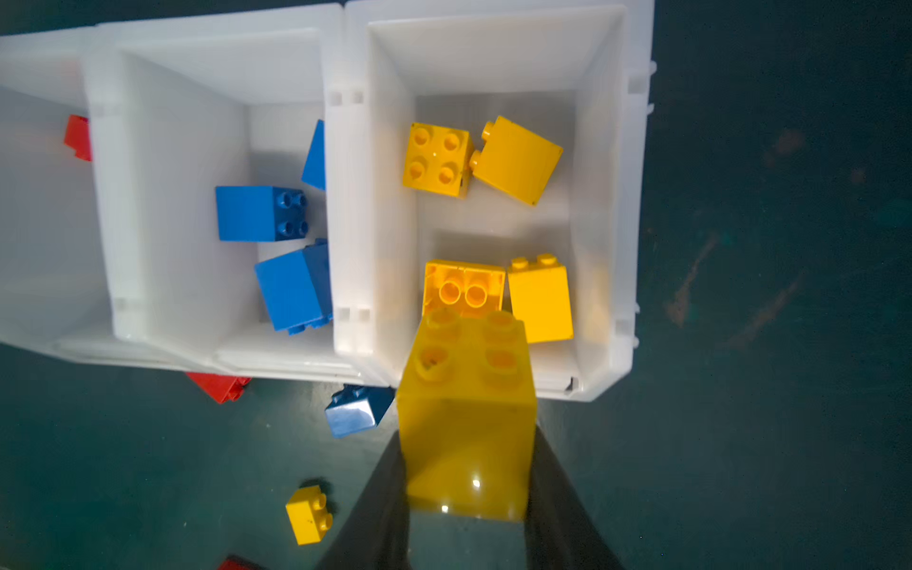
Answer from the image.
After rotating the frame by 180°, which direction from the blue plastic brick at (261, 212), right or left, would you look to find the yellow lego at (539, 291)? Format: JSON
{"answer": "left"}
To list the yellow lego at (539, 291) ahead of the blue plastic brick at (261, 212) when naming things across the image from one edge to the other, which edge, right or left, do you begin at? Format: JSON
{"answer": "right"}
